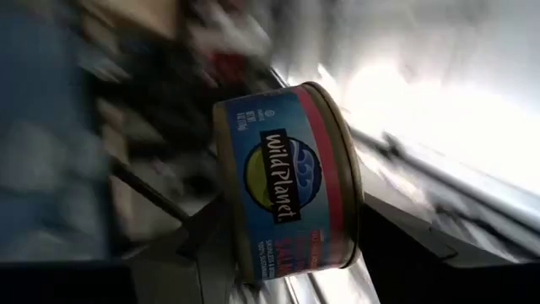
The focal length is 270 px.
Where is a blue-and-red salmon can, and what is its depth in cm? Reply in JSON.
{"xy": [288, 156], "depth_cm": 8.8}
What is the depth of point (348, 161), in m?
0.090
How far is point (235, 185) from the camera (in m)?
0.087
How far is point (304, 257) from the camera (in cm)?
9.2
